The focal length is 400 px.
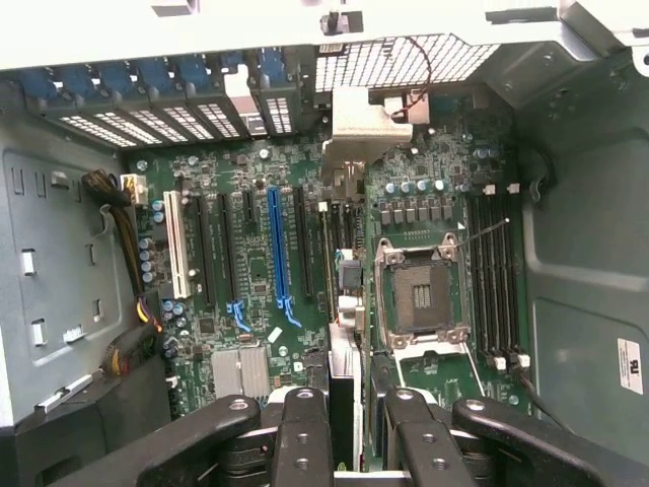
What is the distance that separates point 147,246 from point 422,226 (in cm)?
22.7

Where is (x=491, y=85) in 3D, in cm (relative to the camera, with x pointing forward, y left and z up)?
(27.9, -11.8, 11.5)

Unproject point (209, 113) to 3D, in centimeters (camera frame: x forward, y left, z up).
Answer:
(25.2, 7.2, 8.6)

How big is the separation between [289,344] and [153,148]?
19.6 centimetres

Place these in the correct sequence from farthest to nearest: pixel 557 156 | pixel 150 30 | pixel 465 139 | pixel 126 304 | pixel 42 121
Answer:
pixel 465 139, pixel 126 304, pixel 557 156, pixel 42 121, pixel 150 30

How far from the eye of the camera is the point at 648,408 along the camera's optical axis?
0.226m

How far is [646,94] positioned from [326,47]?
169 mm

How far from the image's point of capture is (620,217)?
23.7 centimetres

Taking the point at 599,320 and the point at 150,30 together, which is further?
the point at 599,320

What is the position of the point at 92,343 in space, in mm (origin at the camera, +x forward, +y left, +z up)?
(261, 152, -63)

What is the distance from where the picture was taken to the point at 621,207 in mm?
235

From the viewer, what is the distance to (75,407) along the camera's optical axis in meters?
0.215

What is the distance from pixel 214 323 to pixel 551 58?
0.297 m

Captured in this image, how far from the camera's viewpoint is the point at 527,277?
0.340 m

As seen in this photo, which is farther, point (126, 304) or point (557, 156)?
point (126, 304)

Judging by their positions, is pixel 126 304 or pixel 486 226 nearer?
pixel 126 304

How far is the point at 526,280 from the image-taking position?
34.2 cm

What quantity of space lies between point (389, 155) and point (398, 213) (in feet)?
0.159

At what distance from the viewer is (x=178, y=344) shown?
1.089 ft

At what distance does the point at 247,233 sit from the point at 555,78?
0.239 meters

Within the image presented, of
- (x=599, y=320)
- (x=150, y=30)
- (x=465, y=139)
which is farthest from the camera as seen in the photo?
(x=465, y=139)

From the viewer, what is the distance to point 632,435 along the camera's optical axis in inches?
9.41

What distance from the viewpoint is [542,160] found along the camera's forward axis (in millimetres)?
306
